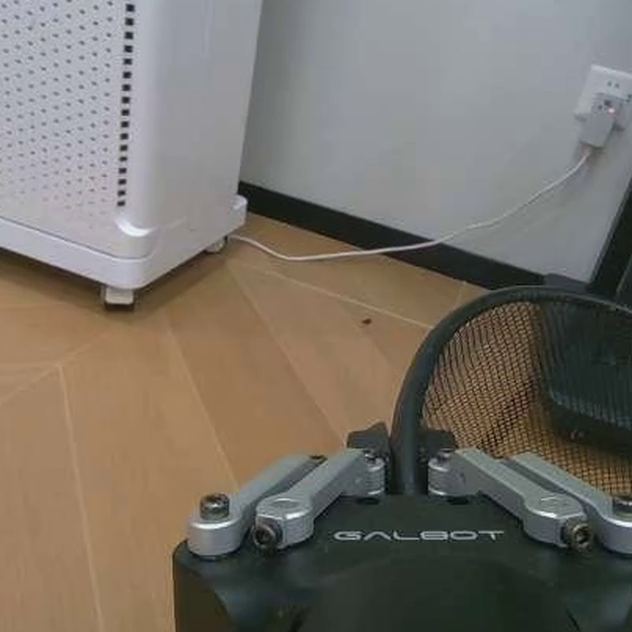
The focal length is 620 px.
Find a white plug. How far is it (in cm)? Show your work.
Location: (604, 115)
Opposite edges: (591, 144), (612, 94)
Size in the image = sqrt((612 - 591)^2 + (144 - 94)^2) = 54 px
Physical size ≈ 8.5 cm
Distance from the camera = focal length * physical size / size in the image = 620 * 8.5 / 54 = 97.6 cm
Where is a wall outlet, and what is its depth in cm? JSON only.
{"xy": [604, 80], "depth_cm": 100.5}
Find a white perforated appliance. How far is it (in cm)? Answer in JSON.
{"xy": [60, 60], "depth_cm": 68.9}
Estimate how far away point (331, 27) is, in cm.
110.8
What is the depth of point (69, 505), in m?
0.56
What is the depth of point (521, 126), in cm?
107.8
